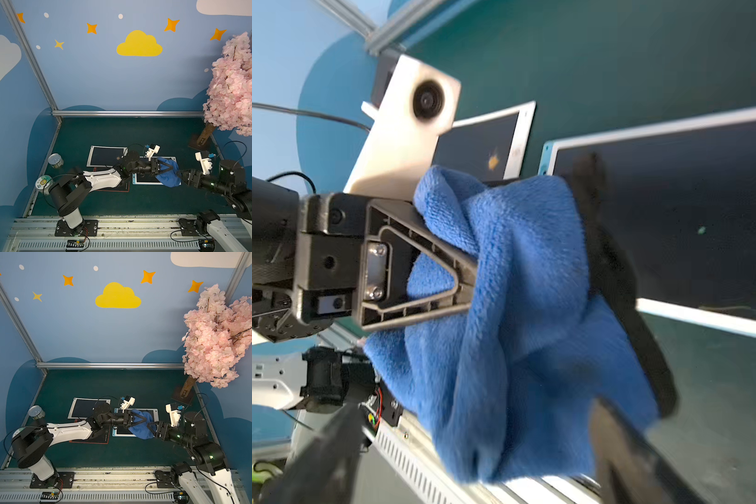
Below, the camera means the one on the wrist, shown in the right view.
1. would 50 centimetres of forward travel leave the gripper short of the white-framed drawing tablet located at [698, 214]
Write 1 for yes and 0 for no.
0
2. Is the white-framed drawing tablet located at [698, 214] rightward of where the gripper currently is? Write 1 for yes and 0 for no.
1
